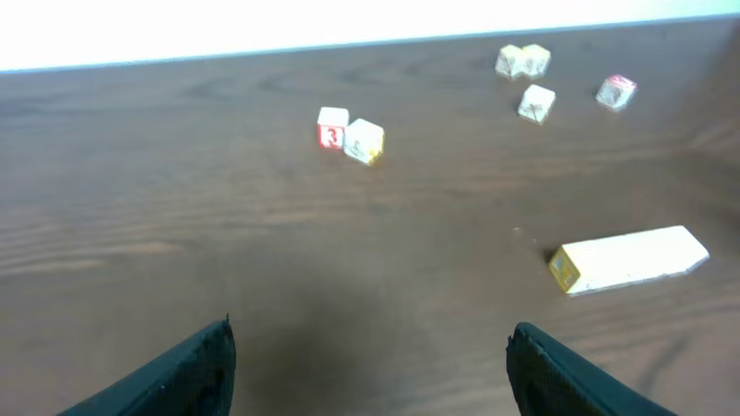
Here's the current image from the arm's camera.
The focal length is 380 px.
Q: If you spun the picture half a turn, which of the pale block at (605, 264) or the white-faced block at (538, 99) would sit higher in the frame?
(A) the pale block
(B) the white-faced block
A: A
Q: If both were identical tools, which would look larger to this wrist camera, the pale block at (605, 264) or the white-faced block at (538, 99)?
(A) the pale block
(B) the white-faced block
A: A
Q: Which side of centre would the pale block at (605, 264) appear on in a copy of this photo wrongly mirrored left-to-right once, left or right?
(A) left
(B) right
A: A
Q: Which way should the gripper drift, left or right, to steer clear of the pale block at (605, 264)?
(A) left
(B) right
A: A
